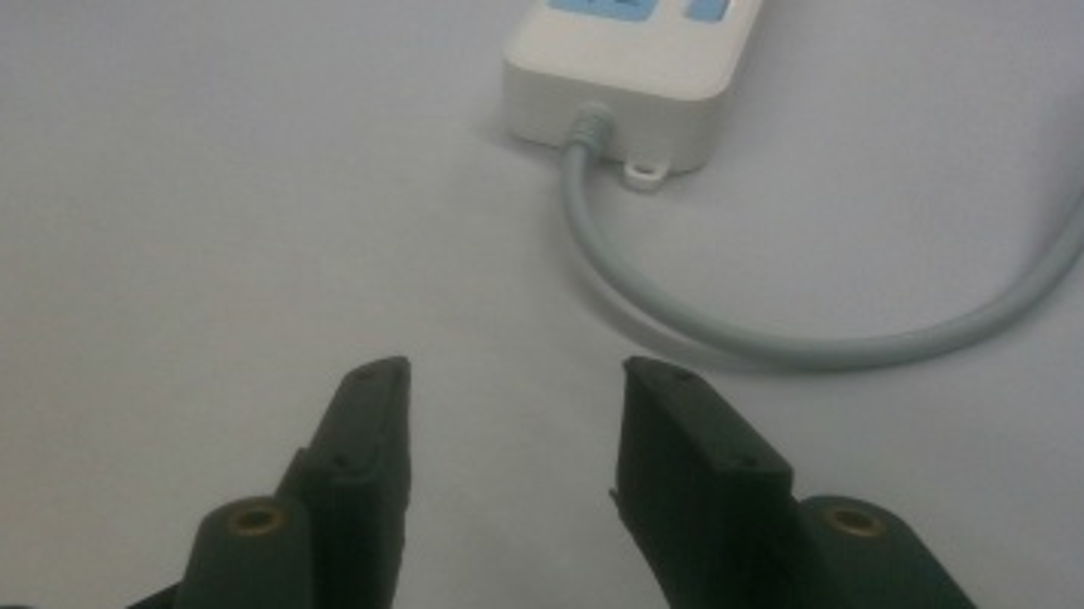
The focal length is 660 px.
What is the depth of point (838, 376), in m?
0.167
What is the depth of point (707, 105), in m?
0.192
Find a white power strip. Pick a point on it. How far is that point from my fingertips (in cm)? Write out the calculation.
Where the fingertips would meet: pixel (511, 403), depth ≈ 11.2 cm
White power strip: pixel (637, 56), depth ≈ 20.2 cm
Forward = object depth - fingertip depth = 20.2 - 11.2 = 9.0 cm
Right of the fingertips ≈ 4.6 cm
Down from the fingertips ≈ -10.1 cm
Straight-line distance = sqrt(forward^2 + right^2 + down^2) = sqrt(9.0^2 + 4.6^2 + (-10.1)^2) = 14.3 cm
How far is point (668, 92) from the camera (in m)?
0.192
